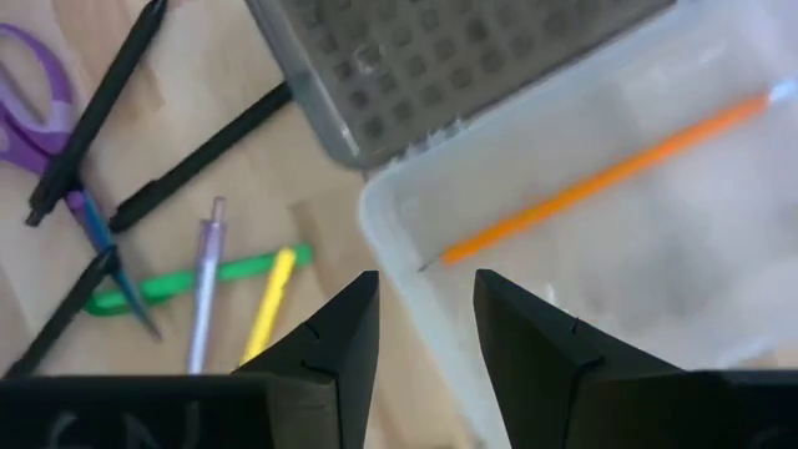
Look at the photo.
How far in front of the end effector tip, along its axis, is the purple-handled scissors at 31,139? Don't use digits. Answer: Fourteen centimetres.
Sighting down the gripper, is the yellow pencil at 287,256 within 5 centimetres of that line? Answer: No.
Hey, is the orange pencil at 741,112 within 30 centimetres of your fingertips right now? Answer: Yes.
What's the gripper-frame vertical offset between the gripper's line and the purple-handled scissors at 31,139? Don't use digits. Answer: Up by two centimetres.
